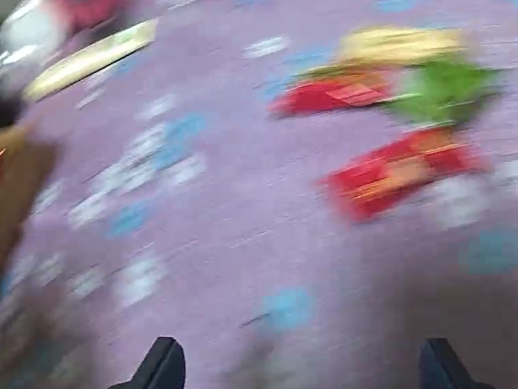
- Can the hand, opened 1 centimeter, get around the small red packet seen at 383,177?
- no
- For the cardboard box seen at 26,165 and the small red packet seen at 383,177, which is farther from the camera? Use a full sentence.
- Out of the cardboard box seen at 26,165 and the small red packet seen at 383,177, the one further from the camera is the cardboard box.
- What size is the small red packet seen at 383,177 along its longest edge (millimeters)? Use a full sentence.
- From one end to the other, the small red packet seen at 383,177 is roughly 63 millimeters.
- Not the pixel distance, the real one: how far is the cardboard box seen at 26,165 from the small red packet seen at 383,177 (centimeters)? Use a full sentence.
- The small red packet seen at 383,177 lies at a distance from the cardboard box seen at 26,165 of about 25.8 centimeters.
